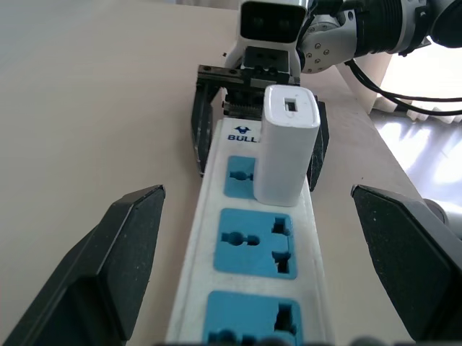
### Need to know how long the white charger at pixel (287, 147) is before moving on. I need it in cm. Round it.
6

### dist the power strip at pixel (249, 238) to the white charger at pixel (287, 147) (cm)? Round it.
4

